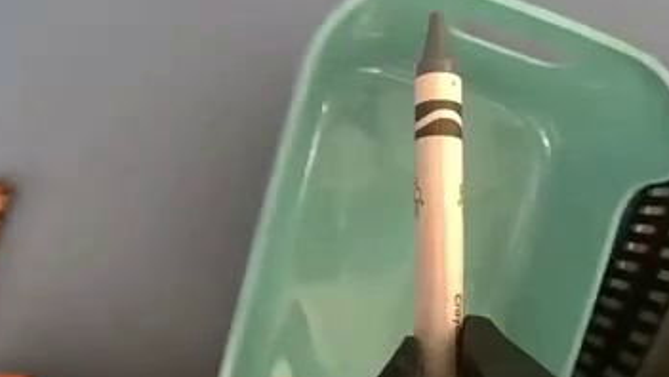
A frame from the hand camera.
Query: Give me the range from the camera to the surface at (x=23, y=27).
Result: 7.4 in
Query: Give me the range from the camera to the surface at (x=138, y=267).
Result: 7.7 in
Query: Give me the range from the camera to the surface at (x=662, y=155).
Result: 6.6 in
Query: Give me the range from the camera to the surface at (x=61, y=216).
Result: 7.6 in
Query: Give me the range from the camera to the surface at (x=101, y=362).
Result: 7.7 in
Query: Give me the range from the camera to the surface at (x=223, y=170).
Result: 7.9 in
